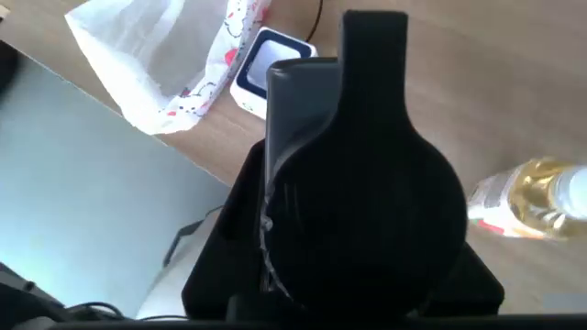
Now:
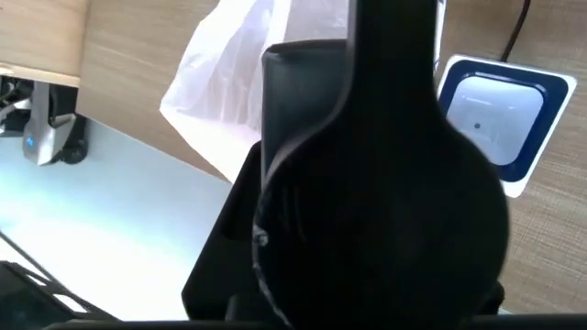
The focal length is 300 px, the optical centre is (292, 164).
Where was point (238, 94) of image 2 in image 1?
[143, 43]
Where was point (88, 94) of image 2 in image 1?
[20, 24]
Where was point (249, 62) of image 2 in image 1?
[159, 26]
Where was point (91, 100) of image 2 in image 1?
[21, 28]
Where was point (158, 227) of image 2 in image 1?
[34, 211]
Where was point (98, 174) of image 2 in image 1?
out of view
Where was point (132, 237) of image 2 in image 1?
out of view
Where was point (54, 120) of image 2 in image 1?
out of view
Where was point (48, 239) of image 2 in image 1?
out of view
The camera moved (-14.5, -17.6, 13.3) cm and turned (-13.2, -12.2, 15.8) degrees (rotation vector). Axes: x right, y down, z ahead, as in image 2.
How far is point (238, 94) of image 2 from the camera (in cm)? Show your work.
Same point in image 1: (143, 43)
Lens distortion: small
Corrected for the turn = (143, 43) rotated by (13.2, 12.2, -15.8) degrees = (168, 10)
Parallax in y = 10 − 94 = -84 px
Pixels from centre = 10 − 164 = -154 px
Depth = (focal length × move down − pixels from centre × move ahead) / parallax = (300 × (-17.6) − (-154) × 13.3) / (-84) = (-5280 − (-2048.2)) / (-84) = -3231.8 / (-84) = 38.5 cm
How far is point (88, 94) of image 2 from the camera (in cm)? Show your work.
Same point in image 1: (20, 24)
Lens distortion: small
Corrected for the turn = (20, 24) rotated by (13.2, 12.2, -15.8) degrees = (65, 33)
Parallax in y = 33 − 94 = -61 px
Pixels from centre = 33 − 164 = -131 px
Depth = (focal length × move down − pixels from centre × move ahead) / parallax = (300 × (-17.6) − (-131) × 13.3) / (-61) = (-5280 − (-1742.3)) / (-61) = -3537.7 / (-61) = 58.0 cm
